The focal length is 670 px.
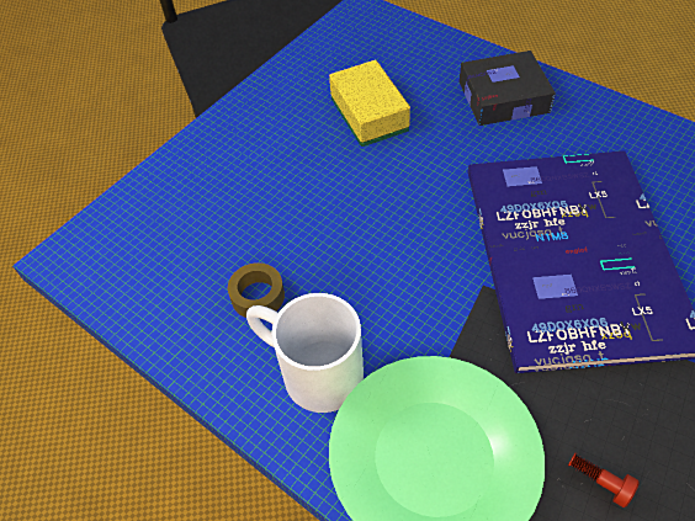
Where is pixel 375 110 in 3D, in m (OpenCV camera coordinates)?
(0.029, -0.158, 0.715)

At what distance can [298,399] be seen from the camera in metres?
0.547

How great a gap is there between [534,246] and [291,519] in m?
0.919

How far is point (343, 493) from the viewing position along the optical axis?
19.51 inches

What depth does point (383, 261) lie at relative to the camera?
64.2cm

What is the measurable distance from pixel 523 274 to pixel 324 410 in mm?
217

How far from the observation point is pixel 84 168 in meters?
1.938

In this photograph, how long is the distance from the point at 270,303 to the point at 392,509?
20.6 centimetres

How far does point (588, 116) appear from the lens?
2.441ft

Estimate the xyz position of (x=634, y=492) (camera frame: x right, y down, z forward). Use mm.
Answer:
(204, 165, 482)

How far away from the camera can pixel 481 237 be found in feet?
2.145

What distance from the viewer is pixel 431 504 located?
501 mm

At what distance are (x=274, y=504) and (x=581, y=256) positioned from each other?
949mm

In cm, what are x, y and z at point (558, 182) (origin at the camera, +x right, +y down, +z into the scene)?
(20.8, -7.6, 67.2)

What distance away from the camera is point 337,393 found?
1.741ft

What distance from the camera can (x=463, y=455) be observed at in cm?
52.2
